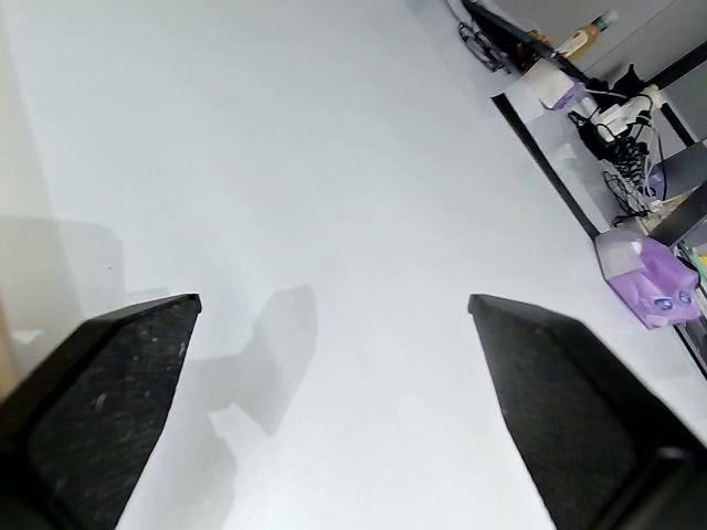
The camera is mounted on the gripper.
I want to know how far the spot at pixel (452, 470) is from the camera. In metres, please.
0.161
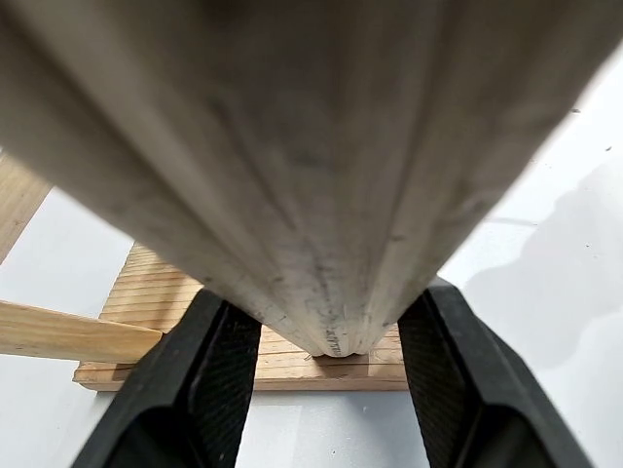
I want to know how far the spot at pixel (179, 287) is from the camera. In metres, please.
0.198
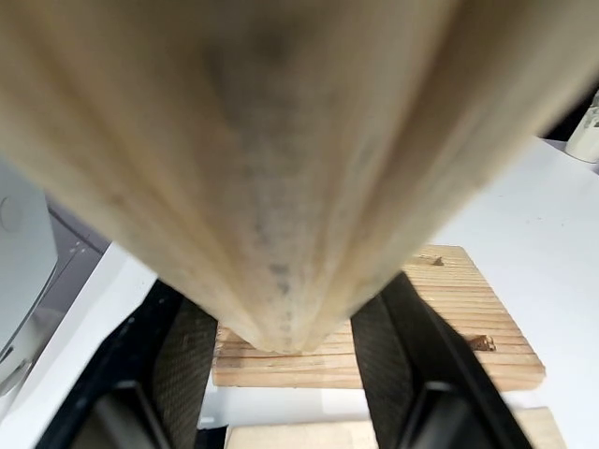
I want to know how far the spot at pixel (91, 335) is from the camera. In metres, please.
0.201
